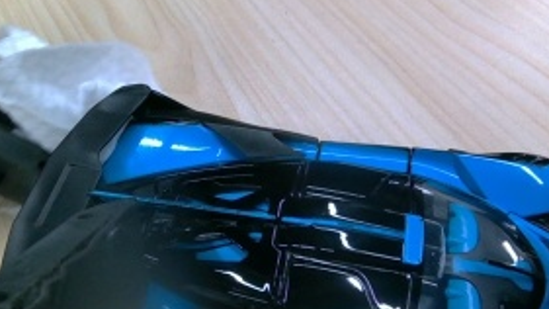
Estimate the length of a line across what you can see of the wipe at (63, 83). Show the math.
Physical span ≈ 3.4 cm
Endpoints: (9, 113), (130, 47)
Apparent span = √((130 - 9)² + (113 - 47)²) = 138 px
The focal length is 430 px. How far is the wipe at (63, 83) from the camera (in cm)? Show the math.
Depth = focal length · physical span / apparent span = 430 · 3.4 / 138 = 10.6 cm
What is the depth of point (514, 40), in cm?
16.9
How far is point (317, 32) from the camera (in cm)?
17.5
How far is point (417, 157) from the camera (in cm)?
11.4
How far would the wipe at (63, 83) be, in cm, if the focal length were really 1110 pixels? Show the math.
Depth = focal length · physical span / apparent span = 1110 · 3.4 / 138 = 27.3 cm
